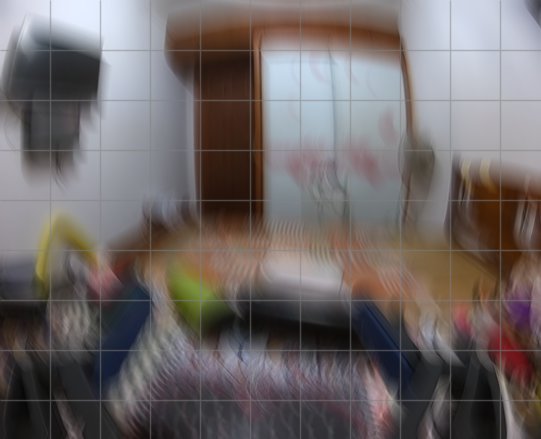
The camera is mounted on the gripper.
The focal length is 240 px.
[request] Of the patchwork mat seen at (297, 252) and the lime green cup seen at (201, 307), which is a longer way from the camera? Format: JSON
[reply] {"value": "patchwork mat"}
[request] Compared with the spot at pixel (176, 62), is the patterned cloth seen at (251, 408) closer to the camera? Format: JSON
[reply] {"value": true}
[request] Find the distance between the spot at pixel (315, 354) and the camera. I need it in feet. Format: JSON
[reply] {"value_ft": 0.9}
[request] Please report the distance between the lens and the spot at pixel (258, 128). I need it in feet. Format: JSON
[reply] {"value_ft": 7.0}
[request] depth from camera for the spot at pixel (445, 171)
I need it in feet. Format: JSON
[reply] {"value_ft": 4.8}
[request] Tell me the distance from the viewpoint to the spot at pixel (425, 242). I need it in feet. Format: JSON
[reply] {"value_ft": 4.2}
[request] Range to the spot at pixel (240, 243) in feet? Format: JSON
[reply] {"value_ft": 4.1}
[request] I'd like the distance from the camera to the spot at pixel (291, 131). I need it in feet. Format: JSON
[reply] {"value_ft": 7.0}
